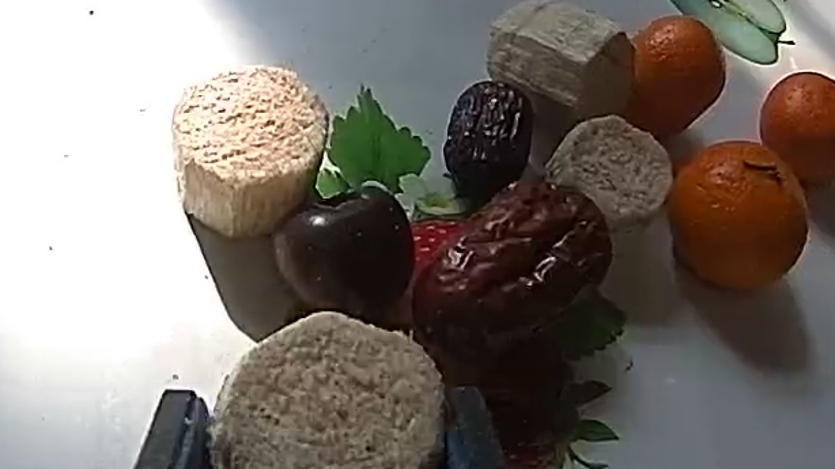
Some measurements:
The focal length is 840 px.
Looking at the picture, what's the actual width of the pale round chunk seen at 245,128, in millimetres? ~27 mm
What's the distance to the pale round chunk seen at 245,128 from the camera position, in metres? ~0.155 m
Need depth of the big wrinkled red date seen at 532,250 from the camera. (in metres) ~0.150 m
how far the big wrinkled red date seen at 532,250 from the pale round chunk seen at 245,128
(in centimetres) ~5.8 cm
